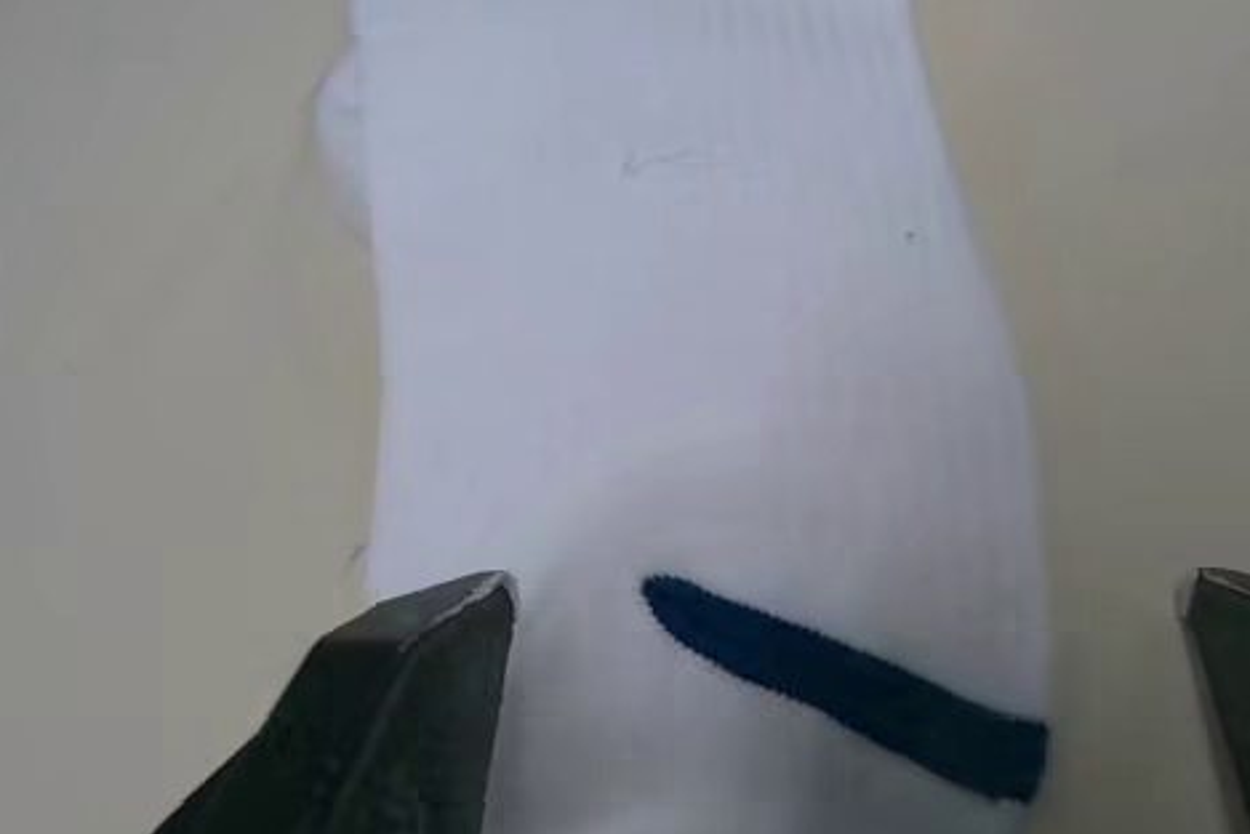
Question: length the blue fabric please
Measure in m. Round it.
Answer: 0.04 m

